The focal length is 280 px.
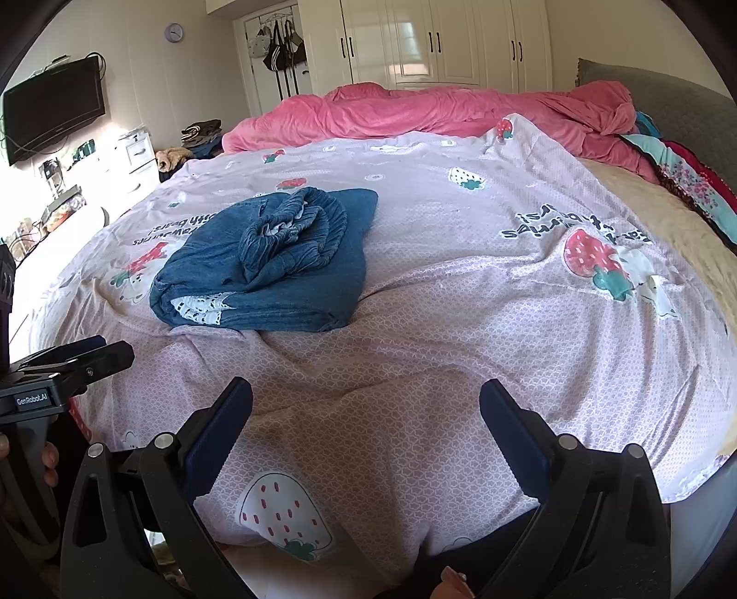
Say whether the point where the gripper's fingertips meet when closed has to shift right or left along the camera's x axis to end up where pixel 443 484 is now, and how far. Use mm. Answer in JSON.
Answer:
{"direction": "right", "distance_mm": 37}

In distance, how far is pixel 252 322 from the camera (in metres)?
0.194

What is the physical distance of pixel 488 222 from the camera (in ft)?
0.961

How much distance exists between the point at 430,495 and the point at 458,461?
0.022 meters

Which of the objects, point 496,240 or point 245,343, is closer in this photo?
point 245,343

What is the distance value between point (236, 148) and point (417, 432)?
3.623 feet

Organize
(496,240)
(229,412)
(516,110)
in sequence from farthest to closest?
(516,110), (496,240), (229,412)

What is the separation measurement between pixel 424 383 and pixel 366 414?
1.46 inches

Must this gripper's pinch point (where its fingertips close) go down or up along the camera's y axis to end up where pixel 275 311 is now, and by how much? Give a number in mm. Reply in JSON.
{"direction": "up", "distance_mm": 31}

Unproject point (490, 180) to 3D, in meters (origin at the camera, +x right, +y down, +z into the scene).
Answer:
(0.195, -0.192, 0.383)

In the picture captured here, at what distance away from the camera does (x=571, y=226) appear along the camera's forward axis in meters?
0.251

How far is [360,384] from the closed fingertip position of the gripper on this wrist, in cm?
2.9

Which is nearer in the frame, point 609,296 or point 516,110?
point 609,296

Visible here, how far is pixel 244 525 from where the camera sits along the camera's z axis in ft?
0.384

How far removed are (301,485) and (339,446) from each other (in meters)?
0.030

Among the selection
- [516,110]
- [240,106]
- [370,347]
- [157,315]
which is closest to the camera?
[370,347]

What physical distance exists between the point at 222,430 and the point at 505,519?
14.2 centimetres

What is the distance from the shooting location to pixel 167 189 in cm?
63.7

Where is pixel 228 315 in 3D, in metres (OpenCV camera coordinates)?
(-0.105, 0.010, 0.198)

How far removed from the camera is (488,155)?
18.96 inches

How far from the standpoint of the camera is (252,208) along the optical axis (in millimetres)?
278

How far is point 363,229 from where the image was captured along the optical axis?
284 mm

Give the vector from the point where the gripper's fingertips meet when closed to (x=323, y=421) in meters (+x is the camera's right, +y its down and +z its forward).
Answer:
(-0.024, 0.027, 0.013)

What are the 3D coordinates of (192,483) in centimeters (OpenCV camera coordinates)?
(-4.8, 5.0, 5.5)

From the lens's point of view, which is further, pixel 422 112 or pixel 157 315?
pixel 422 112

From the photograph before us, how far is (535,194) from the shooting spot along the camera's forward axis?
32.4cm

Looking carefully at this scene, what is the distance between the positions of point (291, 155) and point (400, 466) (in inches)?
27.22
